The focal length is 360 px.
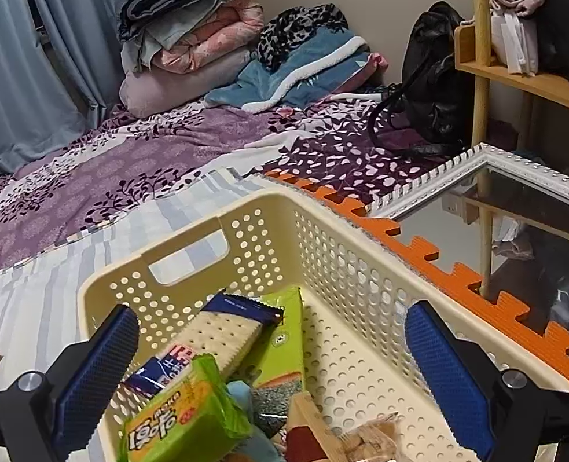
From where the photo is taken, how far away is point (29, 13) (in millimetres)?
963

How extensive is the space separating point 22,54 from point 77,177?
71.5cm

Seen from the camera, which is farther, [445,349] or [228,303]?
[228,303]

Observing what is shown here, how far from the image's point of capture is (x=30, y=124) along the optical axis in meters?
1.223

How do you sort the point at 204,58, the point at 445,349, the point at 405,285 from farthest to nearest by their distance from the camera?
the point at 204,58
the point at 405,285
the point at 445,349

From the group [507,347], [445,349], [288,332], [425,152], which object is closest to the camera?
[445,349]

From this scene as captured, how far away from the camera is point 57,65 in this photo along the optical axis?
1174 mm

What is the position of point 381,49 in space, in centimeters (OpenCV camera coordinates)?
(32.6, -59.1, 103.5)

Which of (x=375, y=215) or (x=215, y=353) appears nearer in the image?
(x=215, y=353)

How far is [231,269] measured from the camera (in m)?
0.310

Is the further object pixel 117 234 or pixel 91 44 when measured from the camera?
pixel 91 44

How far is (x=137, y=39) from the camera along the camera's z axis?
1100mm

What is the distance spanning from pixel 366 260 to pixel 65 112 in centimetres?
152.9

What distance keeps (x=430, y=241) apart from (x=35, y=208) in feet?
3.434

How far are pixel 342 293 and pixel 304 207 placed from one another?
7.3cm

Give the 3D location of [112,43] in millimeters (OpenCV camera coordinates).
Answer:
(-789, -849, 1330)

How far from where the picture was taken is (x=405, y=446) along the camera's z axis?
0.660 ft

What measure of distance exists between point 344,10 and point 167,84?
0.716 meters

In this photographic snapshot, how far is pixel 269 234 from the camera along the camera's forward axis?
0.318 m

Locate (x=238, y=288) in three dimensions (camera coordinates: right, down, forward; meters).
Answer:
(-0.042, 0.053, 0.323)

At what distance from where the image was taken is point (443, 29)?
24.56 inches

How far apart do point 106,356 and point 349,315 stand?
0.217m

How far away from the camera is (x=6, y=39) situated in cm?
98.6
